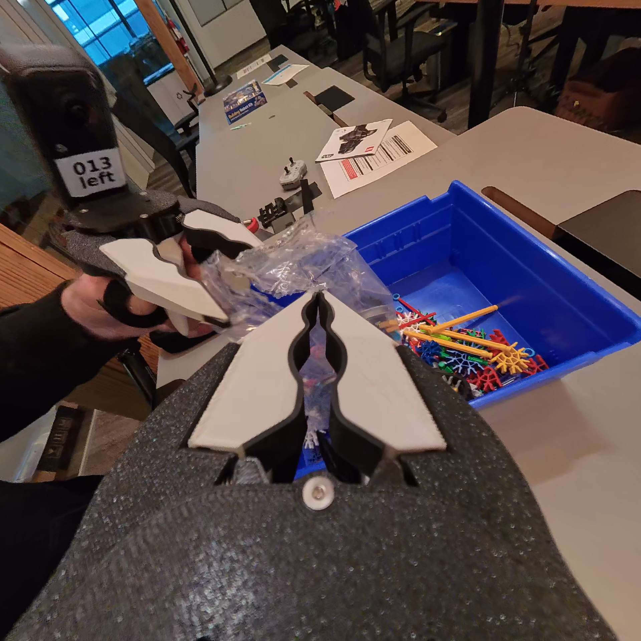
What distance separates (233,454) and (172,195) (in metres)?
0.22

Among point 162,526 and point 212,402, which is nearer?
point 162,526

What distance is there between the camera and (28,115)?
5.79 inches

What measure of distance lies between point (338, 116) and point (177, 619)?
1.22 metres

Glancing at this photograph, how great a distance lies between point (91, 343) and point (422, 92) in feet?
10.40

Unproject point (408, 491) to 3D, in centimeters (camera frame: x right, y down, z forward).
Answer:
(1.7, 3.3, 5.2)

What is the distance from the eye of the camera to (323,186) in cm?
75.8

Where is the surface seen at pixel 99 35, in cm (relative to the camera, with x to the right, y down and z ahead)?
(-339.4, -437.9, 413.3)

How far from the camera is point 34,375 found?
261 millimetres

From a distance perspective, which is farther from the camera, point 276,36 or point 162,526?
point 276,36

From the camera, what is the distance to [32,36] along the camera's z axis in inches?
119.97

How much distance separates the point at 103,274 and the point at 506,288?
0.34 m

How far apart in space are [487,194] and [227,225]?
1.284 feet

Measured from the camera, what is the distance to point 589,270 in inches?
11.48

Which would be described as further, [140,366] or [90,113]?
[140,366]

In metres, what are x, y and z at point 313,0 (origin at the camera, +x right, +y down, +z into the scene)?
(-0.092, -4.509, 3.794)

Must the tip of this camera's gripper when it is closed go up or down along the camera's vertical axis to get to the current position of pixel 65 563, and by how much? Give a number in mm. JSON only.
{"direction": "down", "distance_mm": 56}

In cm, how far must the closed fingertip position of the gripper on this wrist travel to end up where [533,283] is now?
20.4

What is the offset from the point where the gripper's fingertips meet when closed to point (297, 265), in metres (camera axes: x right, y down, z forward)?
(-0.013, -0.016, 0.001)

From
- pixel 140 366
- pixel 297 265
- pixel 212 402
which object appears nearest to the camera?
pixel 212 402

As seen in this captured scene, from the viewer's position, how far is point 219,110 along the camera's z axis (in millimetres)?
1648

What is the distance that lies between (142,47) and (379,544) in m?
6.73

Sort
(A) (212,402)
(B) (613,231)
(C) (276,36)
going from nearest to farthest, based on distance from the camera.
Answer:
(A) (212,402) < (B) (613,231) < (C) (276,36)

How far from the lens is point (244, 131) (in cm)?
124.4

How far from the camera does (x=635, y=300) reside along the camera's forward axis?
263 mm

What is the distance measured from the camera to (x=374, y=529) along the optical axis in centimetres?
4.6

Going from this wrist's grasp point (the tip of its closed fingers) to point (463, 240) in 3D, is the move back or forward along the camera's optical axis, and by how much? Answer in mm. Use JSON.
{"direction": "forward", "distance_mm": 163}
